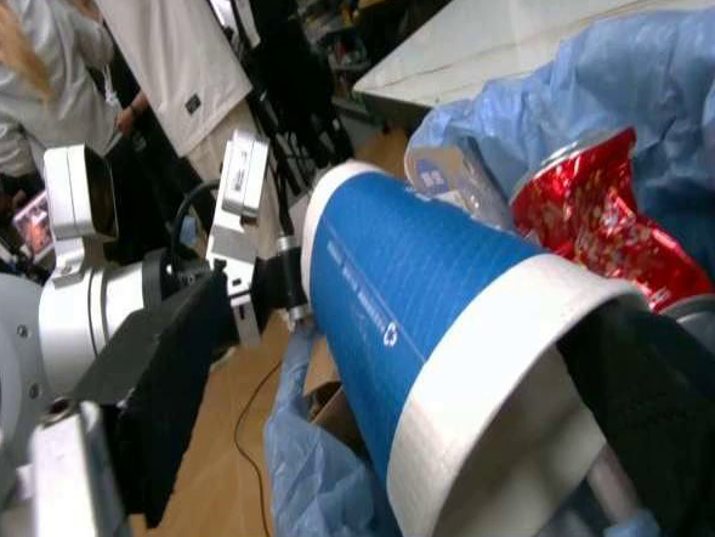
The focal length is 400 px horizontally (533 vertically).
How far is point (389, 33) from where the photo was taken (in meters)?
1.995

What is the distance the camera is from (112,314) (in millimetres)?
228

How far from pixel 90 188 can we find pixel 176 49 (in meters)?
0.921

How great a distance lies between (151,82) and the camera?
1.012 meters

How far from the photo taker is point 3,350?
20.1 centimetres

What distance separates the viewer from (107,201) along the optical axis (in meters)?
0.256

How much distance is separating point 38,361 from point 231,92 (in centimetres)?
97.1

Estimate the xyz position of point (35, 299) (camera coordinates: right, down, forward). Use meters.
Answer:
(-0.190, 0.014, 0.224)

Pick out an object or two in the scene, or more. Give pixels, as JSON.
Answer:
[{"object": "cup", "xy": [443, 350]}]

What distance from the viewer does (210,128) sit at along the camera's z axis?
1087mm

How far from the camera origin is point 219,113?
1.086 metres

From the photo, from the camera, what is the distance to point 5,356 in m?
0.201

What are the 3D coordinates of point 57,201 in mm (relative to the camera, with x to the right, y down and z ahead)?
(-176, -30, 224)
